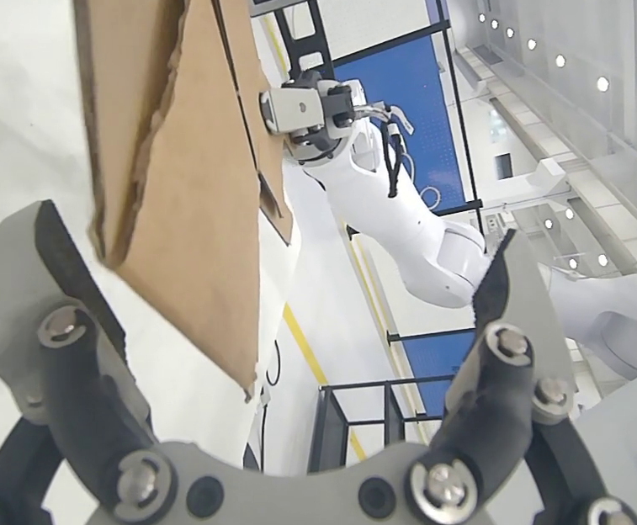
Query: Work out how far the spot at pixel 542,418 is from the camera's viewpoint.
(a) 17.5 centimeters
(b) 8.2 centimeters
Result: b
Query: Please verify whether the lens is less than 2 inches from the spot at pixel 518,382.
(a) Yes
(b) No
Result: b
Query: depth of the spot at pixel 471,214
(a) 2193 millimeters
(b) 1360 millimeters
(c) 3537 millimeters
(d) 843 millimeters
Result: c
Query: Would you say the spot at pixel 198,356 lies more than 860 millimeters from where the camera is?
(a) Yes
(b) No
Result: b
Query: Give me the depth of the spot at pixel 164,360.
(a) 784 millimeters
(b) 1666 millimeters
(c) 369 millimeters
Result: c
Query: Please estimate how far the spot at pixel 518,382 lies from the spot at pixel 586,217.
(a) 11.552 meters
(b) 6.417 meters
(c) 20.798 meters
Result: b
